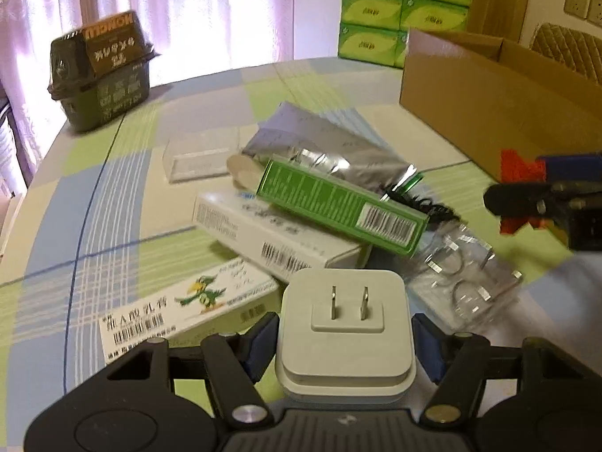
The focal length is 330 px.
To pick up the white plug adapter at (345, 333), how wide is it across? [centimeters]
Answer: approx. 5.4 centimetres
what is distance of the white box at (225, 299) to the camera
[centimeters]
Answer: approx. 19.4 centimetres
